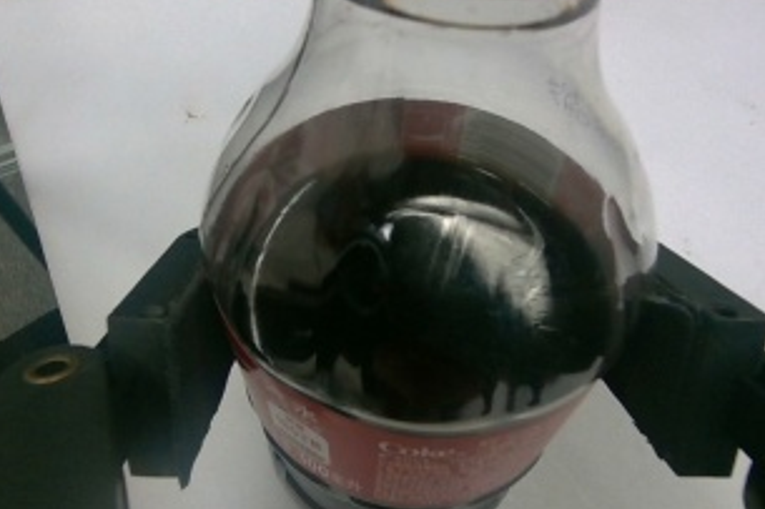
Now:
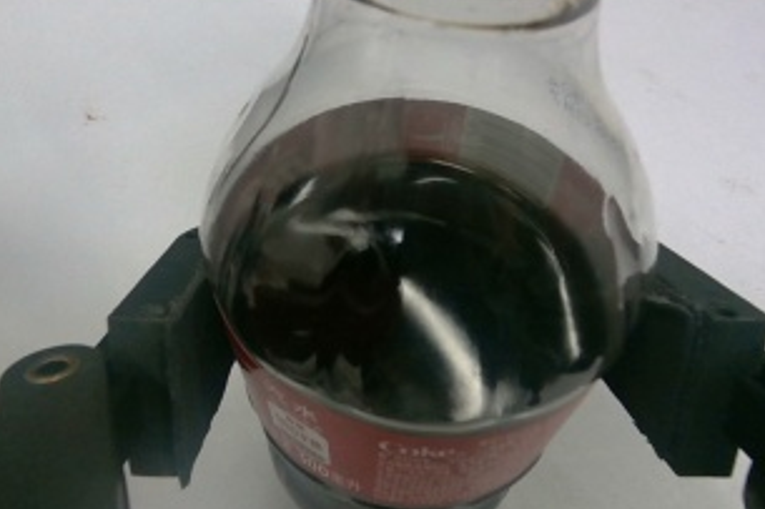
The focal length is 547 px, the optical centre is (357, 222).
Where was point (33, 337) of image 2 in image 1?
hidden
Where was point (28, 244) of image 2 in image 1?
[131, 231]
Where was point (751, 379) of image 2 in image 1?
on the gripper
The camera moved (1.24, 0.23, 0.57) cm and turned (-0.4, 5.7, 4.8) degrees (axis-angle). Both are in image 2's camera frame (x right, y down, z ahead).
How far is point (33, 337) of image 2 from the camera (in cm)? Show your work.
In image 1: hidden, so can't triangulate
Depth ≈ 19.0 cm
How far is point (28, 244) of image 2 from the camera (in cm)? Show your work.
In image 1: (131, 231)
Lens distortion: small
With the camera's turn undone = (131, 231) rotated by (0.4, -5.7, -4.8) degrees = (66, 250)
Shift in x = 66 − 28 = 38 px
Pixels from centre = 66 − 357 = -291 px
Depth = (focal length × move right − pixels from centre × move ahead) / shift = (547 × 1.24 − (-291) × 0.57) / 38 = (678.28 − (-165.87)) / 38 = 844.15 / 38 = 22.2 cm
